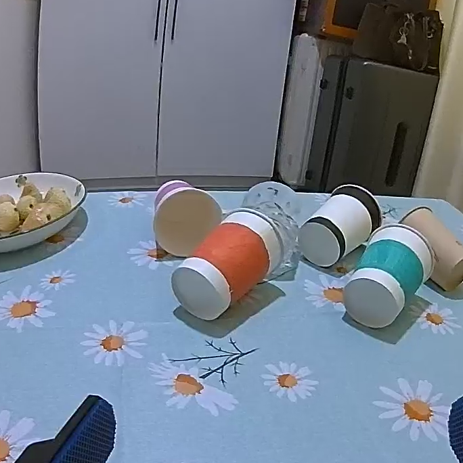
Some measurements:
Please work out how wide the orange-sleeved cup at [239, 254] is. ~5.8 centimetres
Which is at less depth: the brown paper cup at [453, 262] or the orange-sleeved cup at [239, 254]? the orange-sleeved cup
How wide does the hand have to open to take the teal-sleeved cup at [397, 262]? ~6.0 centimetres
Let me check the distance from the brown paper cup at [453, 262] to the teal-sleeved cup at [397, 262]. ~9.9 centimetres
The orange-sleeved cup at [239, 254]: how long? ~11.1 centimetres
